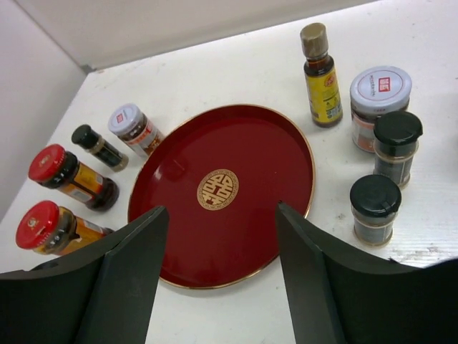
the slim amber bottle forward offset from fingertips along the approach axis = 22.9 cm.
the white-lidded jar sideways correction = 16.6 cm to the right.
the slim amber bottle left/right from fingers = 11.7 cm to the right.
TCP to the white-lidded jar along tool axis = 17.1 cm.
